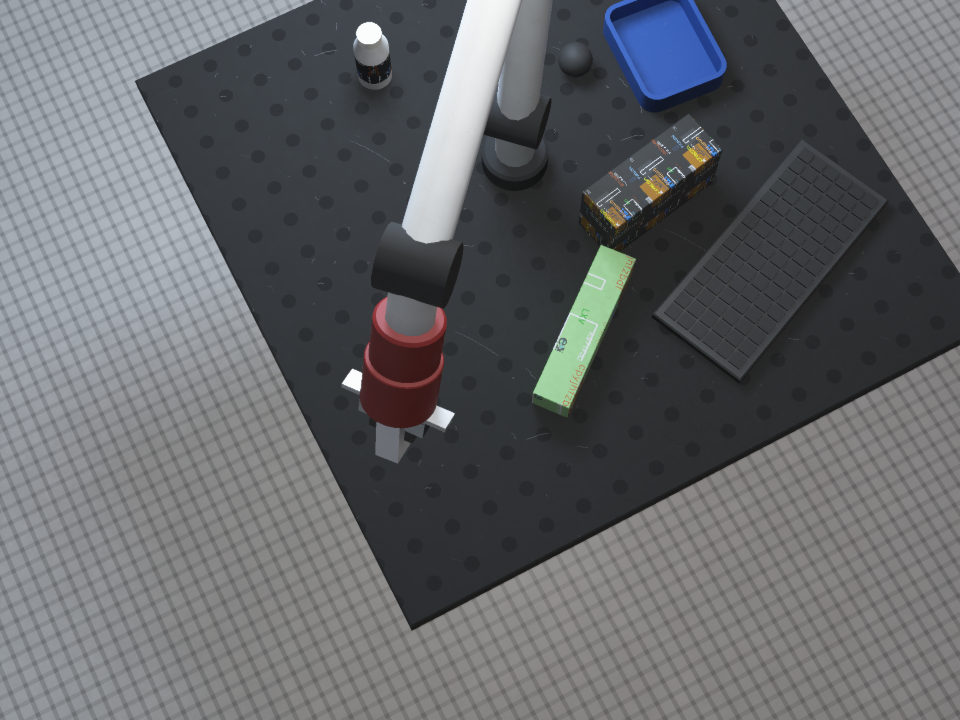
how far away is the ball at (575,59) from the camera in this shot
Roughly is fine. That's 6 feet.
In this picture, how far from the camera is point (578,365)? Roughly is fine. Estimated at 6 feet.
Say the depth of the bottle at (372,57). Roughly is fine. Roughly 6 feet from the viewpoint.
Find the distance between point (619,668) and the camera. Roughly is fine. Close to 8 feet.
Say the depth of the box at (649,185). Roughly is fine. The camera is 6 feet from the box at (649,185).
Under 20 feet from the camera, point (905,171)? yes
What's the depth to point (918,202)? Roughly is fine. 9 feet or so.
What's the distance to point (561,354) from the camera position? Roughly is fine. The depth is 6 feet.
